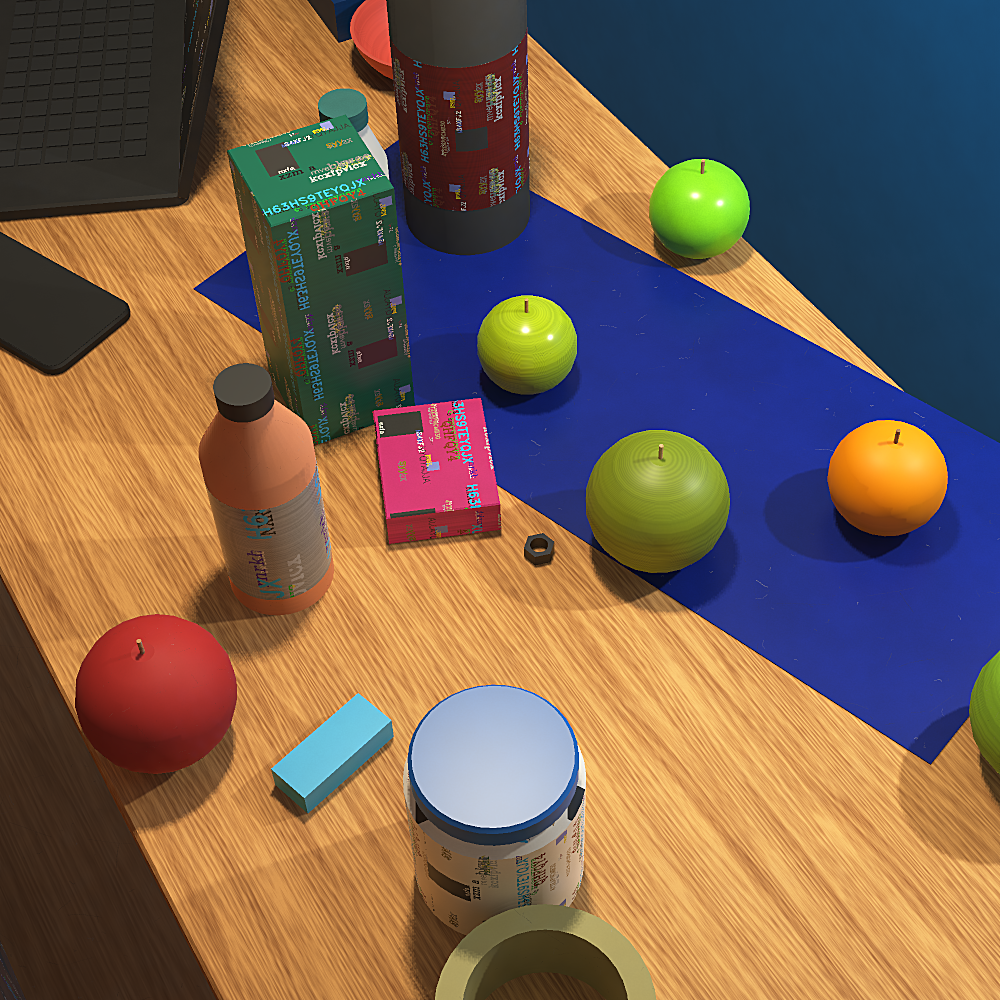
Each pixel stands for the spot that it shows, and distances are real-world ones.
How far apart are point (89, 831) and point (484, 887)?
1114 mm

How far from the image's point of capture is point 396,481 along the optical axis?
3.250 ft

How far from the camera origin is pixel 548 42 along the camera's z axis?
6.774 feet

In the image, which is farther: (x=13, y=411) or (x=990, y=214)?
(x=990, y=214)

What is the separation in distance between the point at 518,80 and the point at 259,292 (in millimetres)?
219

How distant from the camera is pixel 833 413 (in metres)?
1.05

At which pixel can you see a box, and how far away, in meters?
(325, 274), 0.944 meters

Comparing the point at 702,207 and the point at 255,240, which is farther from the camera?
the point at 702,207

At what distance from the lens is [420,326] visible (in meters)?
1.11

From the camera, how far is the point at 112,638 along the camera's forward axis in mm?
866

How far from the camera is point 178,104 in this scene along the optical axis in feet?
4.10

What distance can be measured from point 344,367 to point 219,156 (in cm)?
30.5

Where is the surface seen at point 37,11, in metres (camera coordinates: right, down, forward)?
(-0.369, -0.390, 1.331)

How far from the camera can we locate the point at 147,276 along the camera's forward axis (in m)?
1.15

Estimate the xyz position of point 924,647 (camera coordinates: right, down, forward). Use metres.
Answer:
(0.238, 0.083, 0.936)

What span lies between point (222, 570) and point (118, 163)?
1.245 feet

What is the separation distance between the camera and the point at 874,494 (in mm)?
945

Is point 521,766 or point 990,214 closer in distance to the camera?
point 521,766
